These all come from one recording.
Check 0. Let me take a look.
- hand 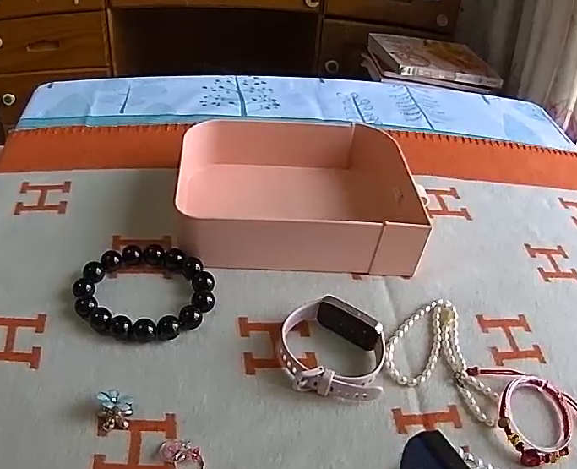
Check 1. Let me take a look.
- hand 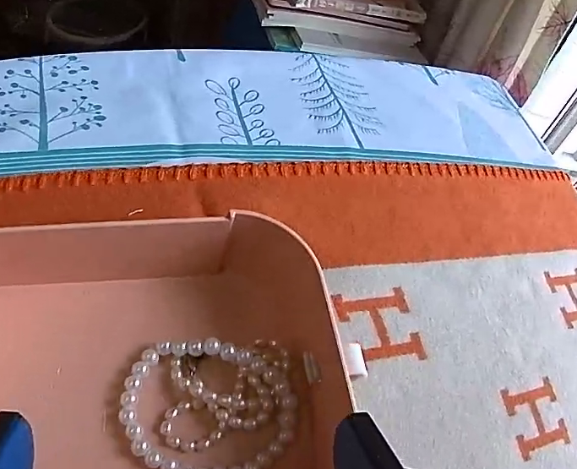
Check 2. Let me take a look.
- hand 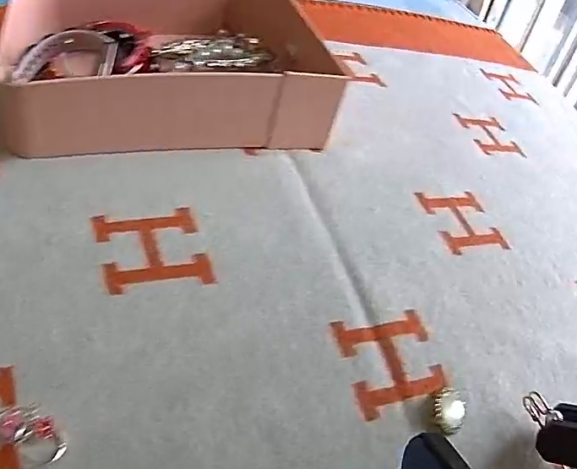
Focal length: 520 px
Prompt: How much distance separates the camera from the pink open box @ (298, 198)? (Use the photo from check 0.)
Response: approximately 43.4cm

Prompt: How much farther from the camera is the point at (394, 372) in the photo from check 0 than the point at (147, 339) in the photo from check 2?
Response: 12.3cm

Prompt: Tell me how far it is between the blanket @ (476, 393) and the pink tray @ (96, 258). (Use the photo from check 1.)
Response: approximately 21.2cm

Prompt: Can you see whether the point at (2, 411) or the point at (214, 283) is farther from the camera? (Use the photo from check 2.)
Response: the point at (214, 283)

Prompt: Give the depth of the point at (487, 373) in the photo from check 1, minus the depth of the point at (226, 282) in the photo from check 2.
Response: 6.0cm

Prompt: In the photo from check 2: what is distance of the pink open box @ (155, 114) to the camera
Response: approximately 24.5cm

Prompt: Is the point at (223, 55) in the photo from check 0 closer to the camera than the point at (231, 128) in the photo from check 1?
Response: no

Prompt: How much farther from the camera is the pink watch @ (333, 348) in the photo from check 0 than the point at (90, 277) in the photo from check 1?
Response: 9.3cm

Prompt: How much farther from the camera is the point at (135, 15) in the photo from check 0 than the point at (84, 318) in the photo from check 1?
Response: 102.7cm

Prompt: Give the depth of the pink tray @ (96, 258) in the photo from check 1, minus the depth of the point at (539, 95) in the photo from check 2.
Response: -22.3cm

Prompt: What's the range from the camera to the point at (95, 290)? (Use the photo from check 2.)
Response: approximately 19.9cm

